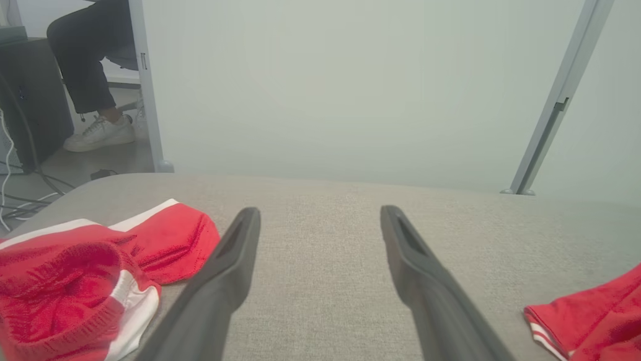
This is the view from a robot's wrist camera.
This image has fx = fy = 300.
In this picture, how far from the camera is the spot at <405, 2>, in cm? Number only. 65.7
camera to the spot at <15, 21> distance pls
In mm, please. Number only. 2327
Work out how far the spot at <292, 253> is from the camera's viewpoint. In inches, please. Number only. 12.6
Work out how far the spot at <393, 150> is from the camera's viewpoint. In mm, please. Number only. 807
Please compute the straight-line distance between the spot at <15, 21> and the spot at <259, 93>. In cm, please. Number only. 294.6
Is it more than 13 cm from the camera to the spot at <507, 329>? Yes
